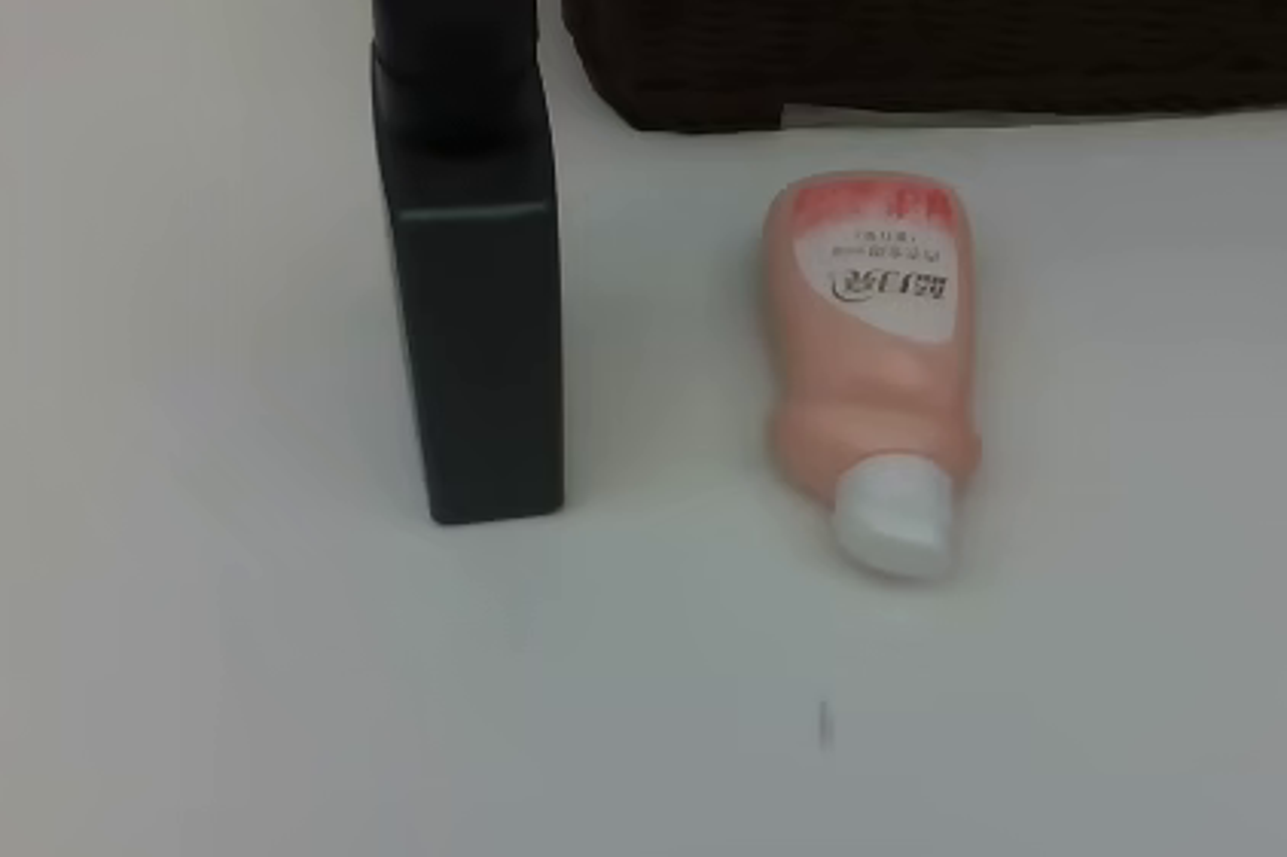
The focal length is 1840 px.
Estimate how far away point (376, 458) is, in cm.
45.8
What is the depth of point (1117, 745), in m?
0.425
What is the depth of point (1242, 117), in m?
0.552
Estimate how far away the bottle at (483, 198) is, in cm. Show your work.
Real size ≈ 3.3 cm
Endpoints: (385, 208), (552, 191)
Size in pixels = √((552 - 385)² + (208 - 191)²) = 168 px
Depth = focal length · real size / size in pixels = 1840 · 3.3 / 168 = 36.1 cm
